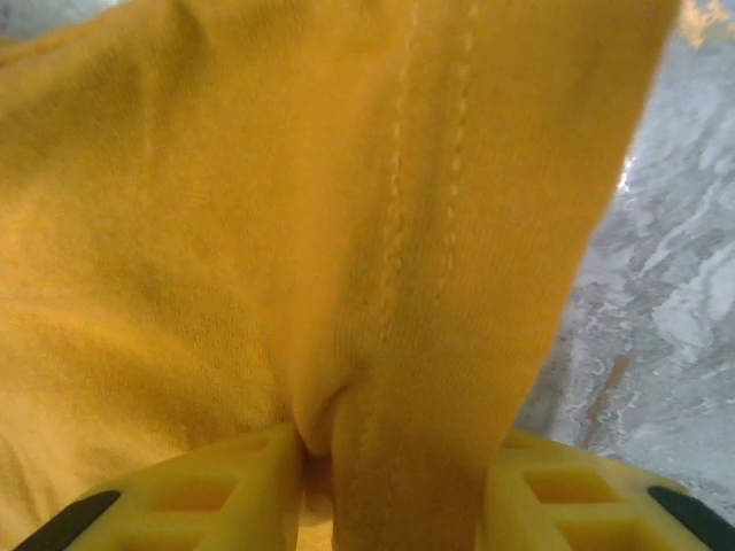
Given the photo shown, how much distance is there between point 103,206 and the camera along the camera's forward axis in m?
0.081

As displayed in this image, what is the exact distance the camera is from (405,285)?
6.6 cm

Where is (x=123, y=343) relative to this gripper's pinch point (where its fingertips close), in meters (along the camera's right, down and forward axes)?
(-0.054, -0.021, 0.001)

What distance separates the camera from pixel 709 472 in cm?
9.4

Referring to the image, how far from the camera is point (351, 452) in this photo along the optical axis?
7.9 cm

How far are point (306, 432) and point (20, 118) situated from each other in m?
0.074

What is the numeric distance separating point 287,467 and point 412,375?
0.029 metres

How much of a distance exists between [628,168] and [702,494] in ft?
0.261

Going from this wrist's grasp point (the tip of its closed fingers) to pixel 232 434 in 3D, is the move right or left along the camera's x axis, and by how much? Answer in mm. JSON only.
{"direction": "left", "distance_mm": 32}

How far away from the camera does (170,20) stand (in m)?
0.068

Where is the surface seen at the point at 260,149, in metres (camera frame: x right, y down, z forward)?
(-0.019, -0.021, 0.074)

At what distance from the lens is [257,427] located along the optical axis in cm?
9.7

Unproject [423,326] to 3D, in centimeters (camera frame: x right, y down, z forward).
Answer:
(0.8, 0.8, 6.8)

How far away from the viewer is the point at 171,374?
3.74 inches

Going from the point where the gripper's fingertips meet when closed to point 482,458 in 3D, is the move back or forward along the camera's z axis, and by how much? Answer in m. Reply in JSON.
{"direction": "back", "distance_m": 0.018}

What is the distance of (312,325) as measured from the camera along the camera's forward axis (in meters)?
0.077

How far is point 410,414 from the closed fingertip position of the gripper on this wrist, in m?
0.023

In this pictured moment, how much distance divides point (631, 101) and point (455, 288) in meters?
0.034

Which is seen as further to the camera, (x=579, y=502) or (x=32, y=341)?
(x=32, y=341)

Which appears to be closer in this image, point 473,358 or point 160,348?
point 473,358

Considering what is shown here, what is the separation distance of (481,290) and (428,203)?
1.5cm

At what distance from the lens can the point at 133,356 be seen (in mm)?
95

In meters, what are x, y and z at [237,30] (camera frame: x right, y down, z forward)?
(-0.020, -0.037, 0.067)
